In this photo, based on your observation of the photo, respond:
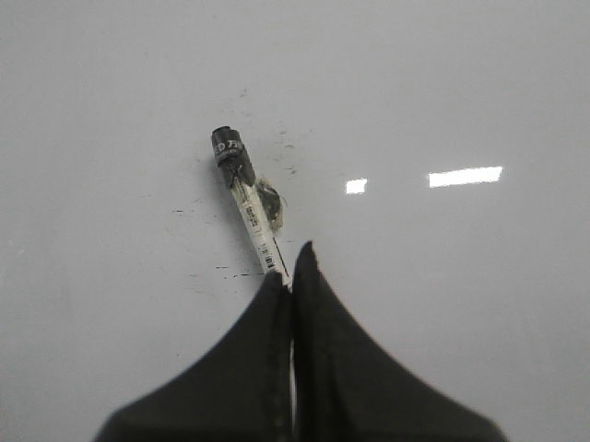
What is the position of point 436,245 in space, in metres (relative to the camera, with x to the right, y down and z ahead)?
(0.098, 0.031, 0.315)

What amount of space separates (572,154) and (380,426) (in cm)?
32.0

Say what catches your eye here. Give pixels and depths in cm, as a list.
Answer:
- marker [249, 207]: 29.4 cm
- whiteboard [442, 304]: 31.3 cm

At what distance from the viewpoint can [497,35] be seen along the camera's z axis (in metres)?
0.319

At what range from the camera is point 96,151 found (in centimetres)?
32.7

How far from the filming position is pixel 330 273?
31.8cm

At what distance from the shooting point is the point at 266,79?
1.067 ft

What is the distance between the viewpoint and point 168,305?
32.1 centimetres

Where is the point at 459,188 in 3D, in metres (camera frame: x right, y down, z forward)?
(0.114, -0.009, 0.316)

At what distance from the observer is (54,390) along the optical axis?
32.1 cm

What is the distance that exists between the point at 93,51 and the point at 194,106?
8.4cm

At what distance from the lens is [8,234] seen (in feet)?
1.071

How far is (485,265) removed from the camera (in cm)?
31.3

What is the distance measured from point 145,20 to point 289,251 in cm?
19.7

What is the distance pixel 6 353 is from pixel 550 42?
0.441 m
